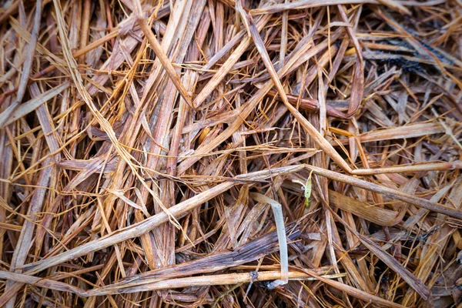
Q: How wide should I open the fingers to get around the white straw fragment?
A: 6 millimeters
